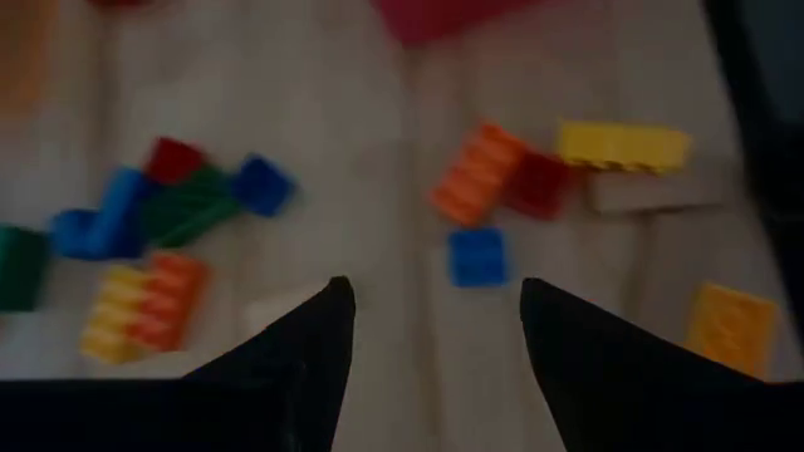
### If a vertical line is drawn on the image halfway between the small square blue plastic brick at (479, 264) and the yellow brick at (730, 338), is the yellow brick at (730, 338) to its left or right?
right

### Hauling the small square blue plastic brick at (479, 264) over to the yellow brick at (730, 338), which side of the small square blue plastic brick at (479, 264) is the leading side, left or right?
right

